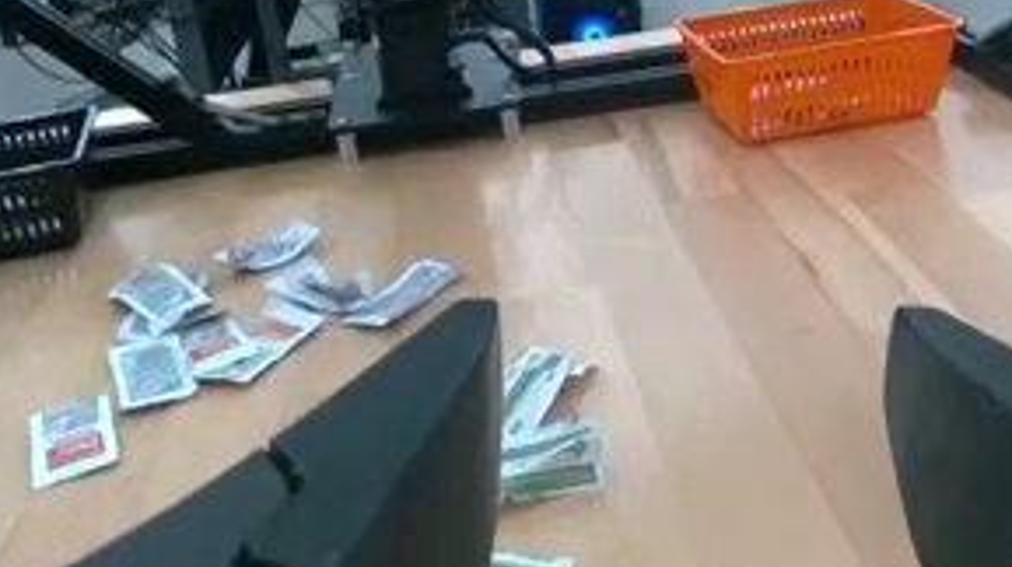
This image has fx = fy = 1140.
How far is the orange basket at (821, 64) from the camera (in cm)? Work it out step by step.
Real size ≈ 15.7 cm
Edges: (700, 84), (955, 43)
Size in the image = √((955 - 700)² + (84 - 43)²) = 258 px
Distance = focal length × real size / size in the image = 1140 × 15.7 / 258 = 69.4 cm
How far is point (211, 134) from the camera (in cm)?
75.3
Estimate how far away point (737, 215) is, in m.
0.595
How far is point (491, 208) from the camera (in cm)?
64.1
